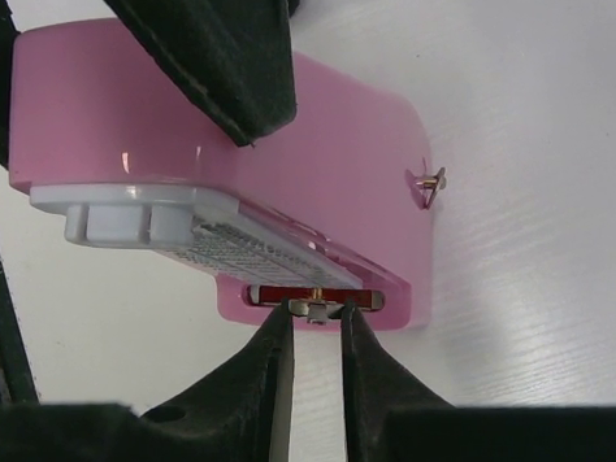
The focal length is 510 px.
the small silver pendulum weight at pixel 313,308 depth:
18.7cm
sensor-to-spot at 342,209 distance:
12.2cm
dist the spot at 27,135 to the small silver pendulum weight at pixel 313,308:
12.5cm
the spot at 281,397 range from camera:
10.1cm
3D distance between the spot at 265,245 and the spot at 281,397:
3.1cm
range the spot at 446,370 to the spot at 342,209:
15.9cm
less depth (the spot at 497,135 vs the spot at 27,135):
the spot at 27,135
